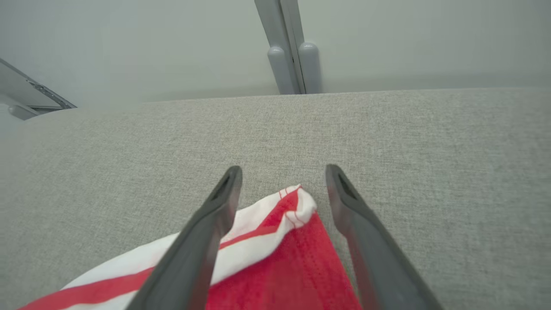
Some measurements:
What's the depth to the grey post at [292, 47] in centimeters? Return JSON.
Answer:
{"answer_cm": 44.5}
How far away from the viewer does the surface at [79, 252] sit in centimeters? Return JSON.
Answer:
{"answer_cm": 16.7}
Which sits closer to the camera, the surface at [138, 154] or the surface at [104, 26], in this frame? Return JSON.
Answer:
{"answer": "surface at [138, 154]"}
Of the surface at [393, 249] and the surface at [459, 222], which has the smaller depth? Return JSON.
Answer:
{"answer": "surface at [393, 249]"}
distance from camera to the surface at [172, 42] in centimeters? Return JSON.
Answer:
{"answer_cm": 49.4}
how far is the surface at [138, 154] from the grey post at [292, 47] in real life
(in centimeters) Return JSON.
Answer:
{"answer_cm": 36.7}
